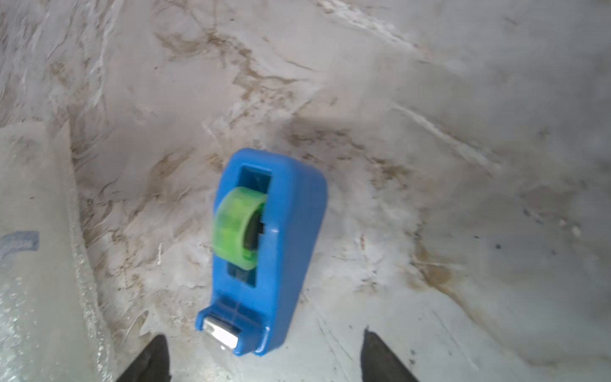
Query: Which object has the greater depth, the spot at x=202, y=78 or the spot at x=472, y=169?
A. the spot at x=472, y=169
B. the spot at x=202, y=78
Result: B
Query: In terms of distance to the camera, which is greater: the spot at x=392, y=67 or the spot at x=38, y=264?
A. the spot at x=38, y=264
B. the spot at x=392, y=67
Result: A
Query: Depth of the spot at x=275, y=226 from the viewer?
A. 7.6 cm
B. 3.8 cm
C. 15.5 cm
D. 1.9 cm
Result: C
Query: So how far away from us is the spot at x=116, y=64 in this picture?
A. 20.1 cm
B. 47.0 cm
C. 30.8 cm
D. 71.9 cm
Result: C
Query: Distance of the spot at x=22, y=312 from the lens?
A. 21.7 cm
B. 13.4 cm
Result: A
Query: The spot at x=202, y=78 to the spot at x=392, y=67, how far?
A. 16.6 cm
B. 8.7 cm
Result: A
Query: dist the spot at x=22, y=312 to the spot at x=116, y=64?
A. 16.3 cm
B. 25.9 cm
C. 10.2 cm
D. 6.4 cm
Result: B
